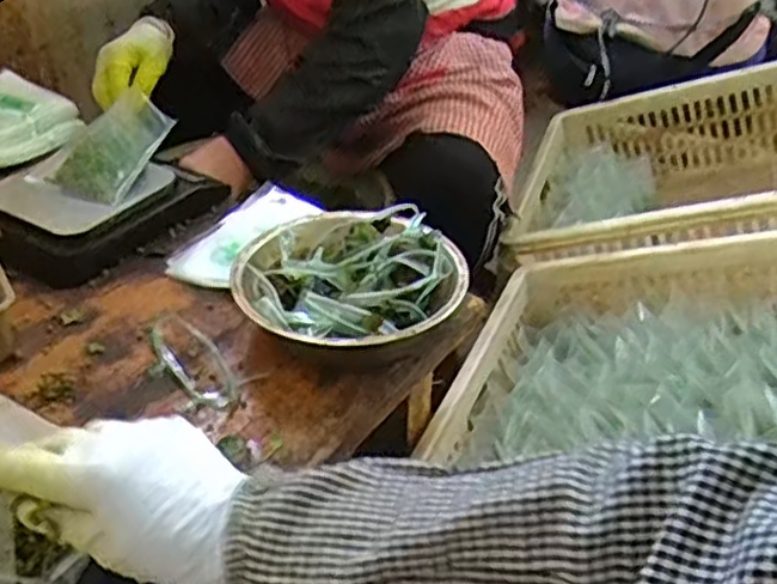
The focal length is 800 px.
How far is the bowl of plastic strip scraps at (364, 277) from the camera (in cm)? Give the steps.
Opposite edges: (231, 295), (468, 268)
True size ≈ 19.9 cm
Size in the image = √((468 - 231)² + (295 - 268)²) = 239 px
Distance from the camera = focal length × true size / size in the image = 800 × 19.9 / 239 = 66.6 cm
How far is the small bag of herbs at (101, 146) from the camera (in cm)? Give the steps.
Opposite edges: (145, 95), (74, 197)
True size ≈ 12.3 cm
Size in the image = √((145 - 74)² + (197 - 95)²) = 124 px
Distance from the camera = focal length × true size / size in the image = 800 × 12.3 / 124 = 79.4 cm
